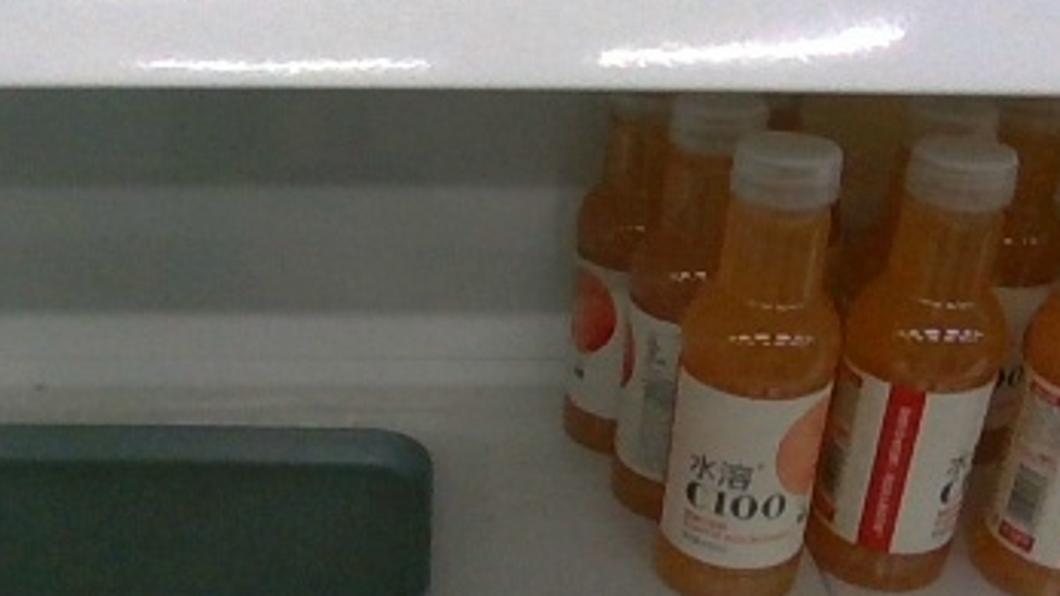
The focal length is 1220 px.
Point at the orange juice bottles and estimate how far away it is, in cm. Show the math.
Pixel: (749, 395)
Edge pixels: (682, 359), (831, 379)
Apparent size = sqrt((831 - 682)^2 + (379 - 359)^2) = 150 px
Actual size: about 5.8 cm
Depth = focal length * actual size / apparent size = 1220 * 5.8 / 150 = 47.2 cm
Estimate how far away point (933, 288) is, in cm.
48.1
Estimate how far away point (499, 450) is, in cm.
63.3
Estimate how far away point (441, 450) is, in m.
0.632
